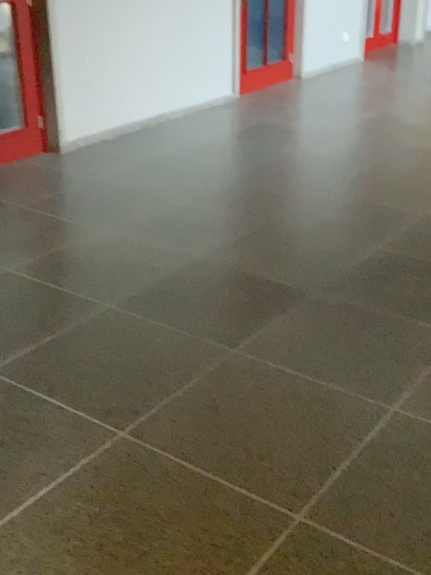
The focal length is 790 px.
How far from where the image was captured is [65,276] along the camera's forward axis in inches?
152

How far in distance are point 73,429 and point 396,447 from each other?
1.09 metres

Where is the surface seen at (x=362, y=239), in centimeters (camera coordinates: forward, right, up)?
(427, 80, 26)

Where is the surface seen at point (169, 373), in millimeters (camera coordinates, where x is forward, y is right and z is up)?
(3084, -178, -329)

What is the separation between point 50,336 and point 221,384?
2.60 ft

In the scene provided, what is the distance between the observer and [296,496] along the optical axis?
7.99 ft

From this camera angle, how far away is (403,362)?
3.15 m

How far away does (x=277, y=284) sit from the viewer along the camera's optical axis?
149 inches

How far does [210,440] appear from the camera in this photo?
8.84ft

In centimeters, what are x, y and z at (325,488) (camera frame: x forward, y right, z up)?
(246, 34, -61)

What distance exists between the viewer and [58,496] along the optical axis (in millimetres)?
2432

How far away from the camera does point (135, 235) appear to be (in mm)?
4323

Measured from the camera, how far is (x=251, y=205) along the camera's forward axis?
4.75 meters

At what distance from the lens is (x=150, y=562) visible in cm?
220
